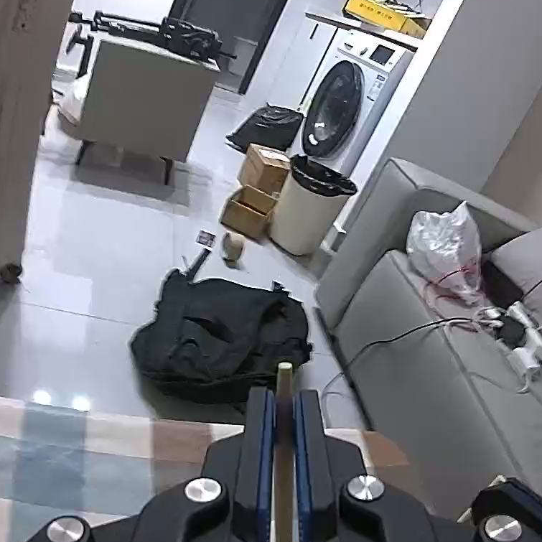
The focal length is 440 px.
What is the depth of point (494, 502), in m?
0.132
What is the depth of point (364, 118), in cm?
159.9
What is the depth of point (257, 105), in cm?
300.7
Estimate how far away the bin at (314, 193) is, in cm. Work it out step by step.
Real size ≈ 20.3 cm
Edges: (279, 195), (332, 222)
Size in pixels = sqrt((332 - 279)^2 + (222 - 195)^2) = 59 px
Depth = focal length * real size / size in pixels = 440 * 20.3 / 59 = 151.4 cm
